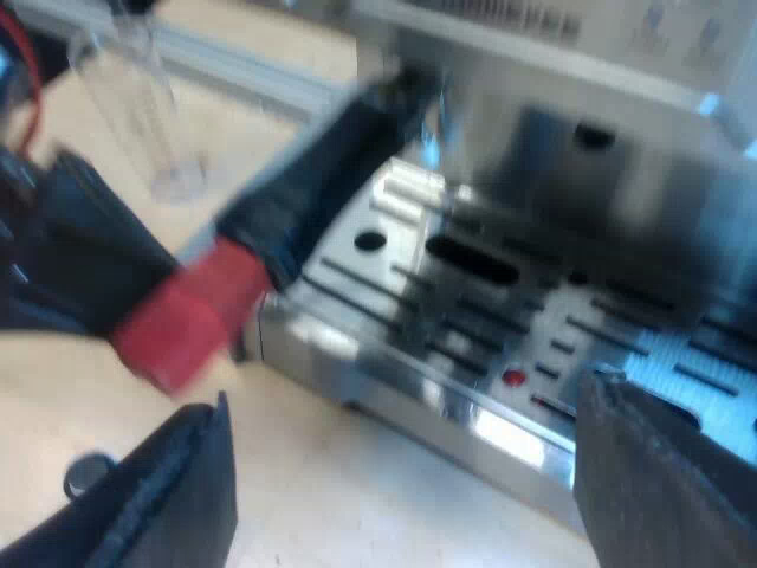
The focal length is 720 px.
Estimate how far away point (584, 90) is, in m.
0.19
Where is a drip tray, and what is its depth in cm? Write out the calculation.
Pixel: (453, 318)
Edges: (473, 468), (569, 234)
Span in pixels = sqrt((569 - 473)^2 + (468 - 234)^2) = 253 px
True span ≈ 13.7 cm
Depth = focal length * true span / span in pixels = 720 * 13.7 / 253 = 39.0 cm
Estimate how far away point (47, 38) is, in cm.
68.8
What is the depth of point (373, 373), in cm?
35.8
